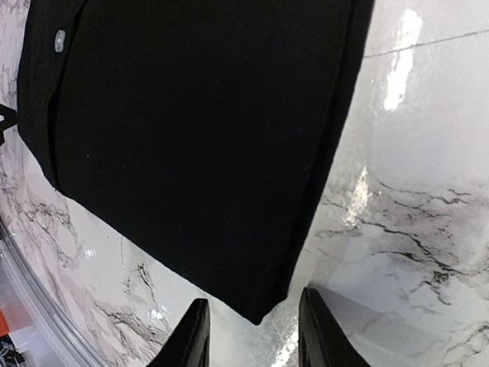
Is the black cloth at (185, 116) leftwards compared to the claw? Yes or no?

yes

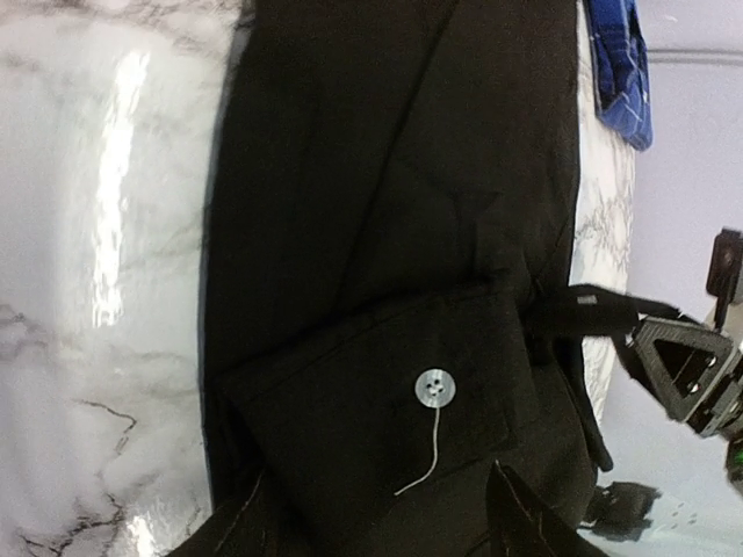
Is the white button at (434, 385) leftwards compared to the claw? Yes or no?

no

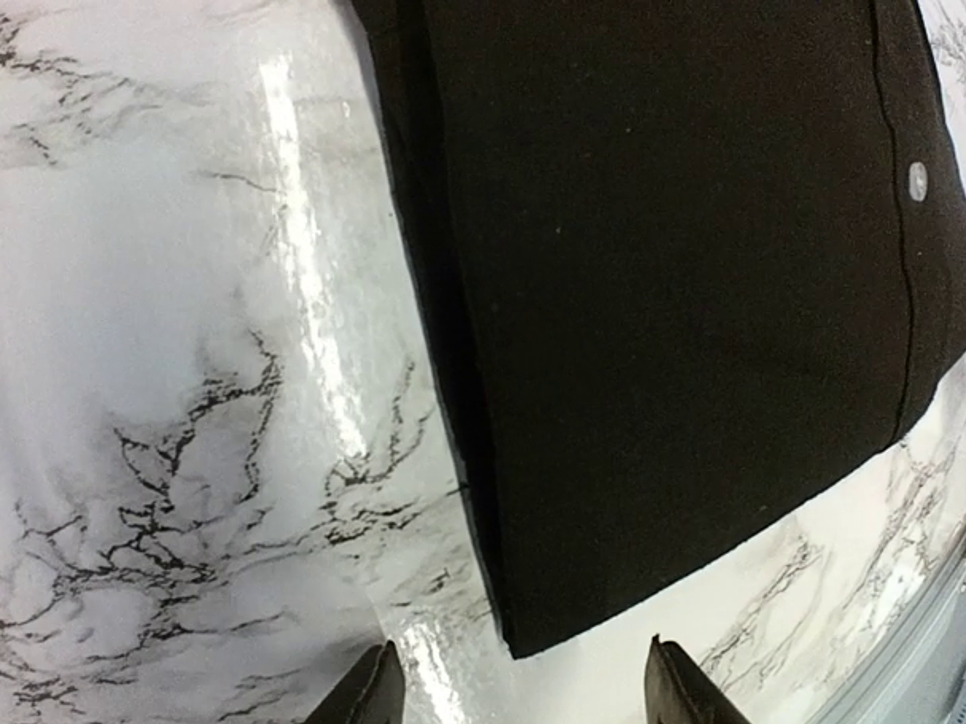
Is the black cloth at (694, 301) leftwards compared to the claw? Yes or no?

no

